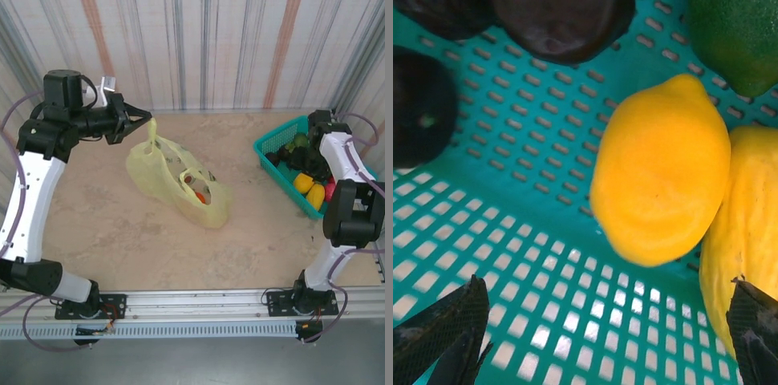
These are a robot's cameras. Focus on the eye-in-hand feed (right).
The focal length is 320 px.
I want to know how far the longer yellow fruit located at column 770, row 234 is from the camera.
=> approximately 13.4cm
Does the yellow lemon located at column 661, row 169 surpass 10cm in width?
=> no
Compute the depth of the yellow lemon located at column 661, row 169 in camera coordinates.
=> approximately 12.2cm
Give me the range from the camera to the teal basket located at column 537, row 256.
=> approximately 16.8cm
